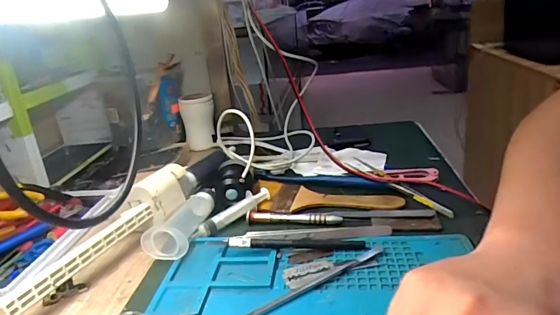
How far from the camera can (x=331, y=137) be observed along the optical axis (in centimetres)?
60.1

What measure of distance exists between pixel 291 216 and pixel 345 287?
10.7 cm

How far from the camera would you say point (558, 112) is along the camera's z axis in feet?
1.078

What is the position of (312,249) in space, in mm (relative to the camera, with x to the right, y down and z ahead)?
(28, 78, 353)

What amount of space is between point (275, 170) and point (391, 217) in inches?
6.45

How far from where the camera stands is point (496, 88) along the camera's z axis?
3.663ft

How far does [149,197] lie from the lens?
0.397 m

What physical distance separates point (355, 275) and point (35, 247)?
0.299 metres

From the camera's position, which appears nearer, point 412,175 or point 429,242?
point 429,242

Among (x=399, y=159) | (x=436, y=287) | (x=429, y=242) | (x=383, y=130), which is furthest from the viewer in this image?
(x=383, y=130)

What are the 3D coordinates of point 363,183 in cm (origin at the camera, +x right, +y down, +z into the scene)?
(9.0, 2.8, 45.2)

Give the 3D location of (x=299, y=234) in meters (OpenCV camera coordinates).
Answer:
(0.017, 0.067, 0.368)

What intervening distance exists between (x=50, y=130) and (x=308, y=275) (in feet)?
1.804

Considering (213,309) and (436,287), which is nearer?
(436,287)

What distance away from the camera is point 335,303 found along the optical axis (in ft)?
0.972

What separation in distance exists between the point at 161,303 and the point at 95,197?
231 millimetres

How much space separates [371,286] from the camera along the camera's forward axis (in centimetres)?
31.1

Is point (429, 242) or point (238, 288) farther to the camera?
point (429, 242)

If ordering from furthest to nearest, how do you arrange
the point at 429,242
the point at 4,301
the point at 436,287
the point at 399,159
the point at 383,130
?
the point at 383,130 > the point at 399,159 > the point at 429,242 > the point at 4,301 > the point at 436,287

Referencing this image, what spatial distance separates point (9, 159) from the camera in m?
0.484

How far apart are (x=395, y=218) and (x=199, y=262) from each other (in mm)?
185

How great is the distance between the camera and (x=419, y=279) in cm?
20.4

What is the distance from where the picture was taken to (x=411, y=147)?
552 mm
